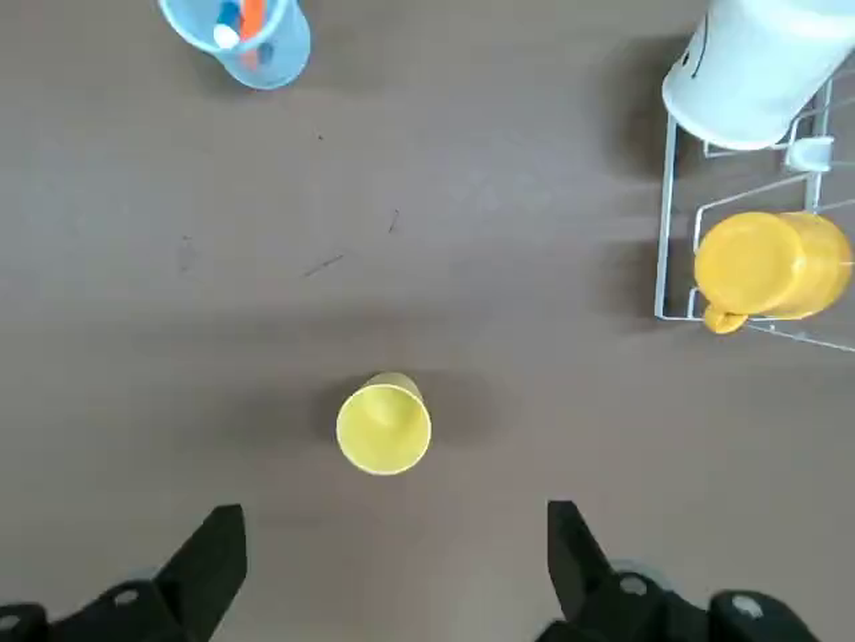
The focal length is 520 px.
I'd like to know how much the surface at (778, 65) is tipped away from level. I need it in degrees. 55
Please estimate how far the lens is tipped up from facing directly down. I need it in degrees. 9
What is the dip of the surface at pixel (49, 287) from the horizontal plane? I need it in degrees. 0
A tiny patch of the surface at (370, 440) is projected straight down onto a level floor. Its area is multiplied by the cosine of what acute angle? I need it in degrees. 33
